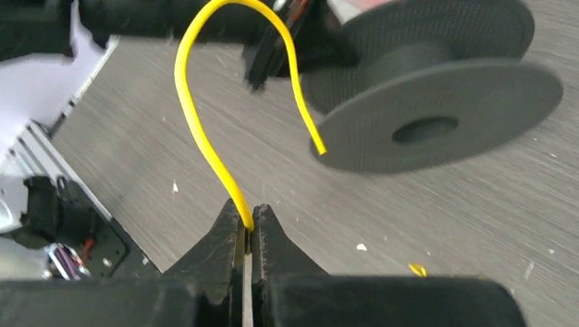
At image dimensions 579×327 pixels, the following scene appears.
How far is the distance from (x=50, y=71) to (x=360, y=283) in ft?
2.875

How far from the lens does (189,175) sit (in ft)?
1.866

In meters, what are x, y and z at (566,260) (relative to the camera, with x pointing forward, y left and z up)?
(0.372, -0.244, -0.086)

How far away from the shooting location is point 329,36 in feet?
0.946

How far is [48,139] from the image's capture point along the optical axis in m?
0.737

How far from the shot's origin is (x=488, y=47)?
33.0cm

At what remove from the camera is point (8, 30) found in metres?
0.200

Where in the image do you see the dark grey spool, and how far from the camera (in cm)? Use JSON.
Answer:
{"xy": [426, 81], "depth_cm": 26.3}

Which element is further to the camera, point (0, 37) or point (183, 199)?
point (183, 199)

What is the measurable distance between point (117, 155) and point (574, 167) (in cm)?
60.6

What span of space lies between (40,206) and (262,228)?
508 mm

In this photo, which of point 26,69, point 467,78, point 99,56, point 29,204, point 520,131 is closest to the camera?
point 467,78

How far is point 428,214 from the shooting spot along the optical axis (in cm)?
42.7

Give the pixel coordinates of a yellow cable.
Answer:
[178, 81]

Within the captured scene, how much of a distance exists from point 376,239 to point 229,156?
22.7cm

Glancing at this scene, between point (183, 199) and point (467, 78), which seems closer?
point (467, 78)

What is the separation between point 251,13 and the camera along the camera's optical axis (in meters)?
0.244

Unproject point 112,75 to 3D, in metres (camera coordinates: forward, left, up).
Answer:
(0.708, 0.326, 0.162)

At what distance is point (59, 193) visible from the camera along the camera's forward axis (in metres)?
0.648
